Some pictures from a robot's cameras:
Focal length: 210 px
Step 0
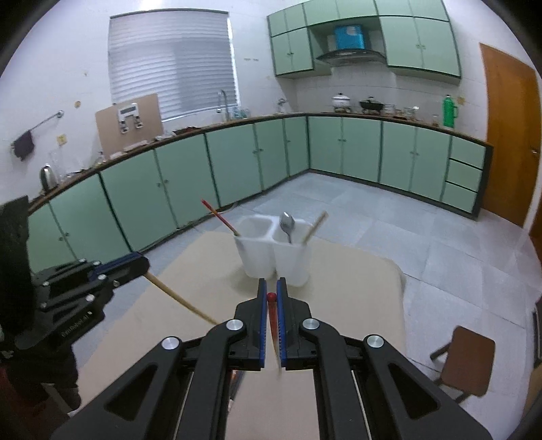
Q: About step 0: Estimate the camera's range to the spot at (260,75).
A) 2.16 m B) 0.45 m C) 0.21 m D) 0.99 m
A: A
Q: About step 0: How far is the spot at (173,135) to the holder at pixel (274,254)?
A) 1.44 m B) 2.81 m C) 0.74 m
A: A
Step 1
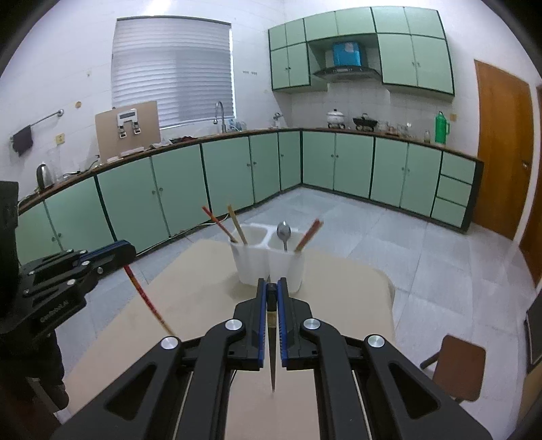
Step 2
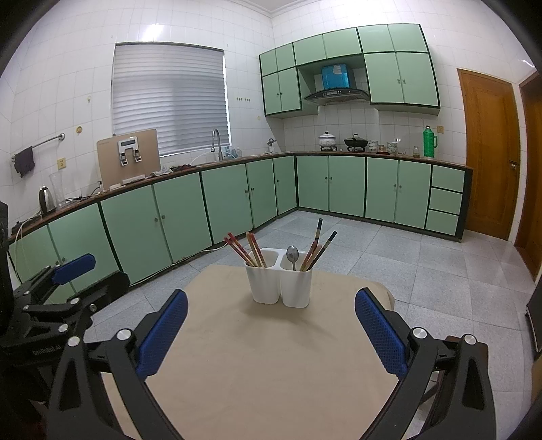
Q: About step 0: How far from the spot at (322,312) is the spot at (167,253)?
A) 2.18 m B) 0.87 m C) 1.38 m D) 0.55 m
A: C
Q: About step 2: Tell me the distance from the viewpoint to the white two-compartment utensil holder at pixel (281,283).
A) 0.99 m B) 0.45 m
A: B
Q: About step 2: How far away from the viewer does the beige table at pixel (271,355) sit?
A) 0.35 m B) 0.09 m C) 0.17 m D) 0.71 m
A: A
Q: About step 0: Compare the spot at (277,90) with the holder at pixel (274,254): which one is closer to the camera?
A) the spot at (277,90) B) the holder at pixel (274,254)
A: B
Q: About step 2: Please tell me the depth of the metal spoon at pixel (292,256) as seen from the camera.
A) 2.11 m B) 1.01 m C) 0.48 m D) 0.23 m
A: C
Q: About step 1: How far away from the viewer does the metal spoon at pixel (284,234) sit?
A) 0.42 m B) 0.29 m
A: A
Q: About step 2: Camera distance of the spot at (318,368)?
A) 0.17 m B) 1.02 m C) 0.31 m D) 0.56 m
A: C
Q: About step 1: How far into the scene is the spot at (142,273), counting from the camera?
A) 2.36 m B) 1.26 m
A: B
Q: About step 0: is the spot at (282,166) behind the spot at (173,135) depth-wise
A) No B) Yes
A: B
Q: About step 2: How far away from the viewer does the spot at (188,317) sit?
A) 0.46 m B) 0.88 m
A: A
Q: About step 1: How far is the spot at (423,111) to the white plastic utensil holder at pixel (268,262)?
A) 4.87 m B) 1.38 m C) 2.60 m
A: C
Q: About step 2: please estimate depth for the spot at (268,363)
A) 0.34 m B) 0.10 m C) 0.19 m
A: A
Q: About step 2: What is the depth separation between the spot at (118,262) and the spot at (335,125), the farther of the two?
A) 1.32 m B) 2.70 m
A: A
